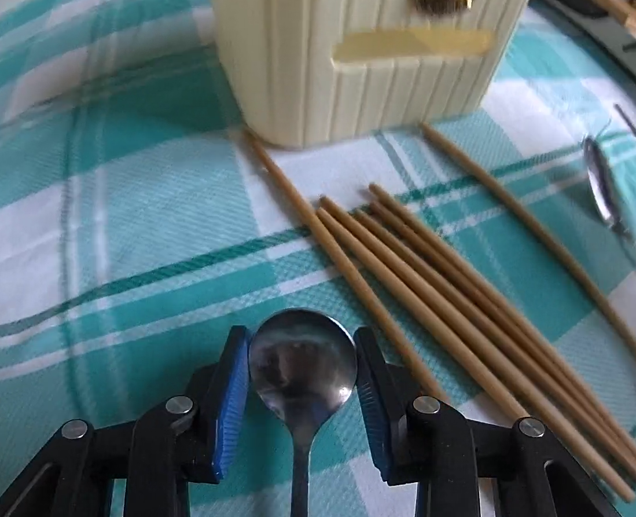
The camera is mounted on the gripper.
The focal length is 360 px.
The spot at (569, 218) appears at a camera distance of 17.7cm.
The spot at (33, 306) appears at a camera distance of 12.9cm.
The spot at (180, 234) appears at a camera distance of 15.3cm.
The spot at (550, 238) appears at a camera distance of 16.4cm.
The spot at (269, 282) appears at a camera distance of 14.7cm.
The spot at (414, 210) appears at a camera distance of 16.8cm.
